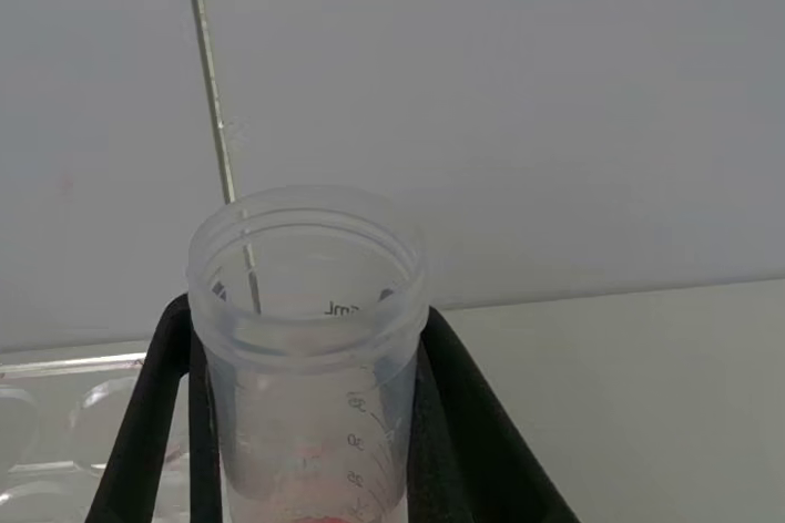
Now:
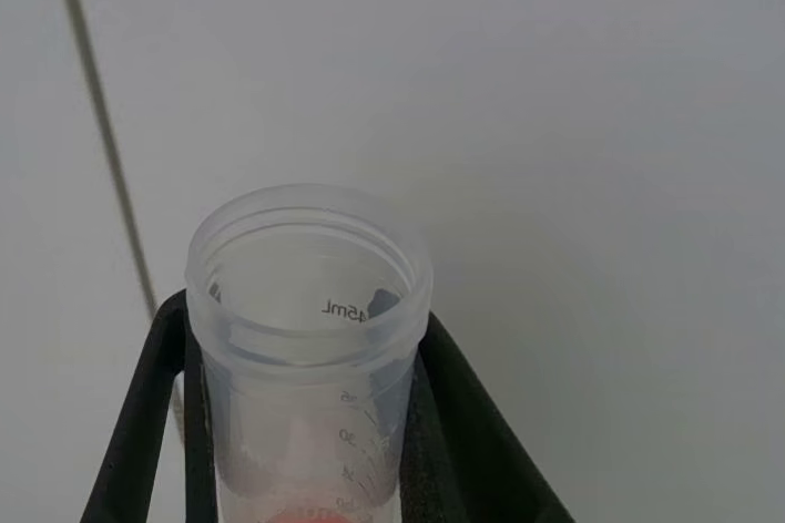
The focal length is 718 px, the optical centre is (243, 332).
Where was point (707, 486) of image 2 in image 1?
out of view
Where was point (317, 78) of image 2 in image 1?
out of view
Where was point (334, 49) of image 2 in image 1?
out of view
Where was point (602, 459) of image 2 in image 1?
out of view
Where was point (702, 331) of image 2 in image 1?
out of view
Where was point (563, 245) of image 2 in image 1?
out of view
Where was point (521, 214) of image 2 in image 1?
out of view
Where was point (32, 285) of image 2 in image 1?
out of view
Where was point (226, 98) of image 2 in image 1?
out of view
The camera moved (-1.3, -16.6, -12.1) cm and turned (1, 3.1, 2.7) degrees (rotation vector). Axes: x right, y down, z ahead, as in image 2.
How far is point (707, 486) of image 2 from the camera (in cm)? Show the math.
Match in image 1: out of view, so can't triangulate
Estimated depth ≈ 37.5 cm
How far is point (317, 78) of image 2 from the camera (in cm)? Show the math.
Match in image 1: out of view, so can't triangulate
Estimated depth ≈ 24.8 cm
